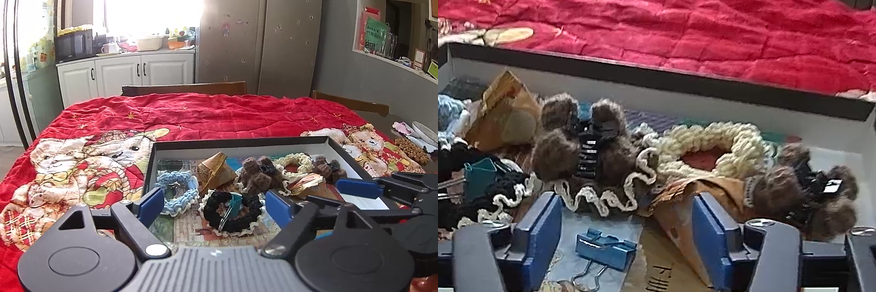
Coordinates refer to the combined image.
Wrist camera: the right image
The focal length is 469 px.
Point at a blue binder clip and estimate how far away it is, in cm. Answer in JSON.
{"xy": [605, 248], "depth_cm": 21.0}
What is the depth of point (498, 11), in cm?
49.8
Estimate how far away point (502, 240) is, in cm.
9.4
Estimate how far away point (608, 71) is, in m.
0.32
